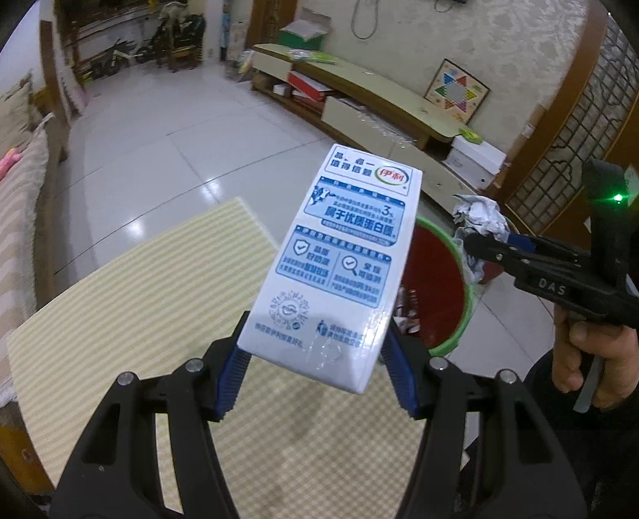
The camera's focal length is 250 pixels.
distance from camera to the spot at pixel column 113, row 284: 259 millimetres.
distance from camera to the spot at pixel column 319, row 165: 1203 millimetres.
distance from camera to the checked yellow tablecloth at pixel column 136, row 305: 256 millimetres.
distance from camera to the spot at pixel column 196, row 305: 278 millimetres.
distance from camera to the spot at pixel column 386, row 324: 84 millimetres.
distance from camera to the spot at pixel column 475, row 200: 209 millimetres.
